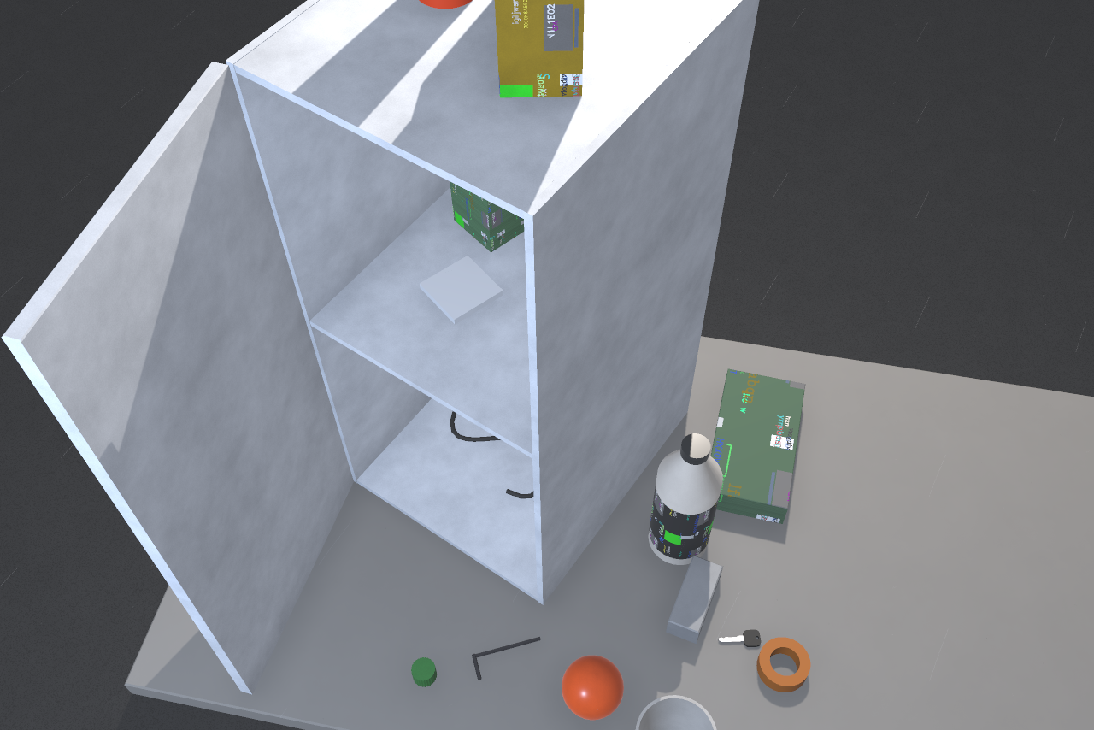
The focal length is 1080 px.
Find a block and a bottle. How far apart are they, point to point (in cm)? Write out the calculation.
Block: pixel (694, 599), depth ≈ 119.1 cm
Bottle: pixel (685, 502), depth ≈ 113.6 cm
Gap in the image plane ≈ 11.5 cm
Depth gap = 119.1 - 113.6 = 5.5 cm
Total distance = √(gap in the image plane² + depth gap²) = √(11.5² + 5.5²) = 12.7 cm
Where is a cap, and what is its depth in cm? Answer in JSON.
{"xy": [424, 672], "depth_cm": 115.8}
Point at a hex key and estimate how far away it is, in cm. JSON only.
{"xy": [497, 650], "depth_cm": 118.8}
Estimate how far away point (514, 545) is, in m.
1.26
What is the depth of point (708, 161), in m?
0.97
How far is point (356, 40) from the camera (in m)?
0.83
